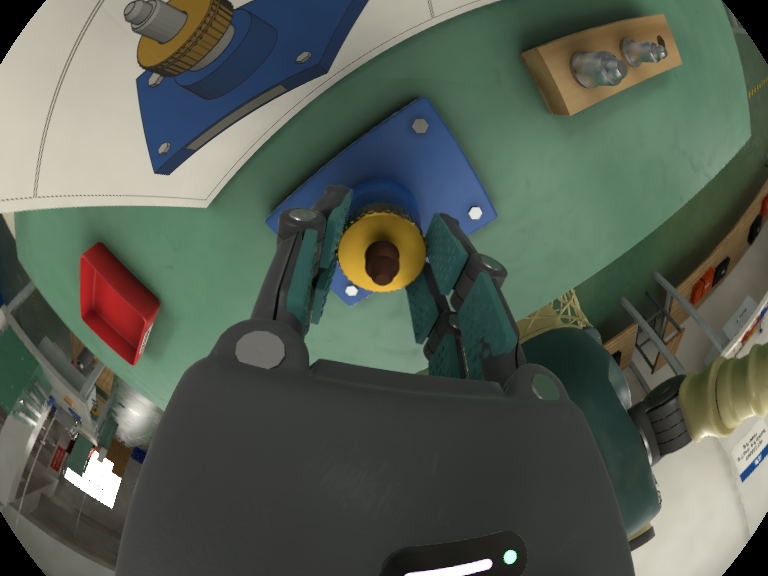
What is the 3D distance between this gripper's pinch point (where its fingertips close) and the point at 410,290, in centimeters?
3.0

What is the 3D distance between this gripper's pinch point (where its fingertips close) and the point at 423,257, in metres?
0.020

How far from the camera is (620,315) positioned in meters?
1.416

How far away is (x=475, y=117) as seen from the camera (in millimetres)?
148

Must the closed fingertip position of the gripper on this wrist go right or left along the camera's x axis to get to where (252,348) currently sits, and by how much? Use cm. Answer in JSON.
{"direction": "left", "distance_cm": 1.9}

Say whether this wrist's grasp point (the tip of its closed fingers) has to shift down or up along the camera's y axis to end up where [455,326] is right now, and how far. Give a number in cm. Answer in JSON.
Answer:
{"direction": "down", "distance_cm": 3.0}

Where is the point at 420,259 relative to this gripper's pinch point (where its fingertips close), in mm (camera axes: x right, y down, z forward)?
(19, 0, 2)

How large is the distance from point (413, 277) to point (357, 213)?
0.043 metres

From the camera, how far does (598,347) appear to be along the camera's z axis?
43.7 centimetres

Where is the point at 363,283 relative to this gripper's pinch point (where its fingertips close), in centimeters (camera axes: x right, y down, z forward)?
(-1.0, 1.2, 1.0)

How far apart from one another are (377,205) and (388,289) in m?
0.044

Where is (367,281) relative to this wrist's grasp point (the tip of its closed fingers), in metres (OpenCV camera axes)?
(-0.008, 0.011, 0.010)

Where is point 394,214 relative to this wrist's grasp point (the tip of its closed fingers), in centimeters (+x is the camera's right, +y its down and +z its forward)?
(0.6, -1.9, -1.1)

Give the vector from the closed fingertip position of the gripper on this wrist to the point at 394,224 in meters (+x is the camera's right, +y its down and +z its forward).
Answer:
(0.006, -0.015, -0.008)

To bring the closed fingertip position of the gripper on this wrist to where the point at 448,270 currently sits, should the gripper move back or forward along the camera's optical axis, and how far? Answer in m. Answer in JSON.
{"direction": "back", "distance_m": 0.026}

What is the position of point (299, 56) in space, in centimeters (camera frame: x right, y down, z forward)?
(-4.4, -11.9, 9.7)

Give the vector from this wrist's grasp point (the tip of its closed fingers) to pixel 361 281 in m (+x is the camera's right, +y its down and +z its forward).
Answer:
(-0.011, 0.011, 0.009)

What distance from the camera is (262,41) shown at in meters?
0.076

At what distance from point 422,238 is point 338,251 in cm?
4.1

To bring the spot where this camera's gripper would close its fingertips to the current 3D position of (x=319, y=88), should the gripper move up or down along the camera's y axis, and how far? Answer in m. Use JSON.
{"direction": "up", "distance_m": 0.108}
